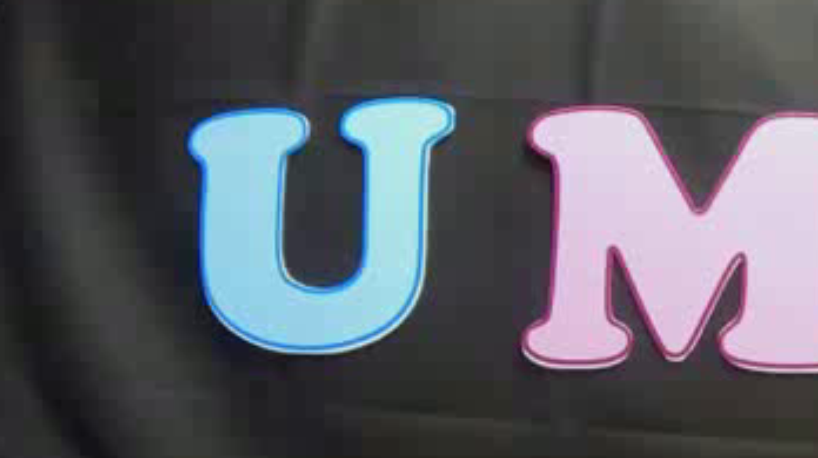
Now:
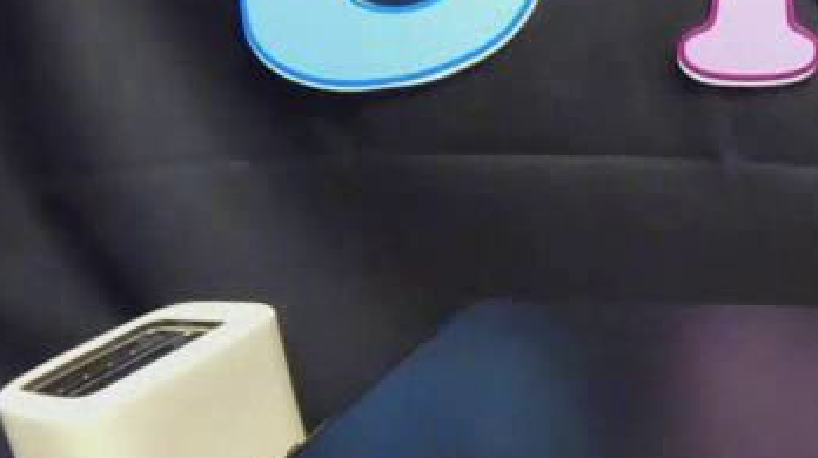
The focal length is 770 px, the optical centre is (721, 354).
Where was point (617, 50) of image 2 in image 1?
[480, 331]
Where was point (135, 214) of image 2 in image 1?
[120, 417]
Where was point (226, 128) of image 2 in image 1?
[191, 359]
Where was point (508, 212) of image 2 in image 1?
[398, 453]
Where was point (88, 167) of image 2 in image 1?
[85, 373]
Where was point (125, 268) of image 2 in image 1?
out of view
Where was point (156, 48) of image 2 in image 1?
[139, 288]
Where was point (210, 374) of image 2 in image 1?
out of view
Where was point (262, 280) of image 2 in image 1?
out of view
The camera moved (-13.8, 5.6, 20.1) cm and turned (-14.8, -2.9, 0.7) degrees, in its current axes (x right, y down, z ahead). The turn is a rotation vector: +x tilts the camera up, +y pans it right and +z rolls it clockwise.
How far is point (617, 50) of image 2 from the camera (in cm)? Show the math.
In image 1: (480, 331)
Lens distortion: too large to triangulate
Depth ≈ 57.3 cm
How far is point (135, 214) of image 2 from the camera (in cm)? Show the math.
In image 1: (120, 417)
Lens distortion: too large to triangulate
Depth ≈ 56.5 cm
